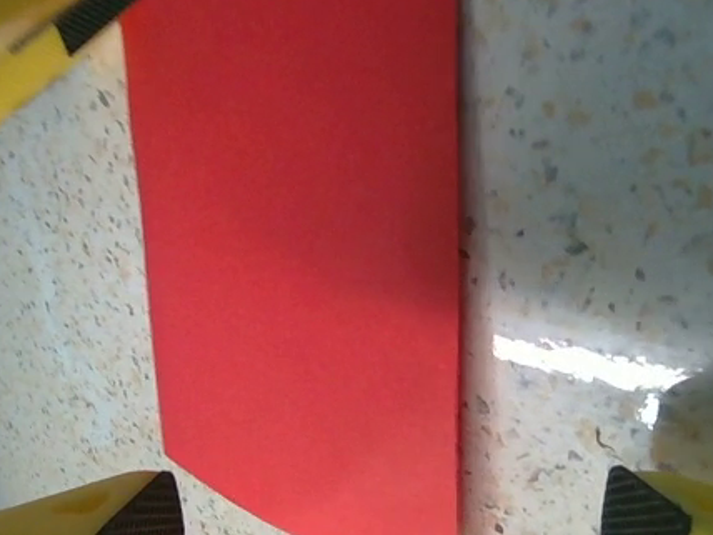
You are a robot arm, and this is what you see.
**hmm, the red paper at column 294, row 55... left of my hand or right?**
For alignment with the red paper at column 294, row 55, the direction of travel is left.

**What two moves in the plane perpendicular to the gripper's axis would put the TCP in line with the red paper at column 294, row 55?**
Aligning the claw with the red paper at column 294, row 55 in the gripper frame takes 1.8 centimeters to the left and 5.3 centimeters up.

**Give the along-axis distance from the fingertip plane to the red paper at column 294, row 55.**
The gripper's remaining advance to be level with the red paper at column 294, row 55 is 5.7 centimeters.

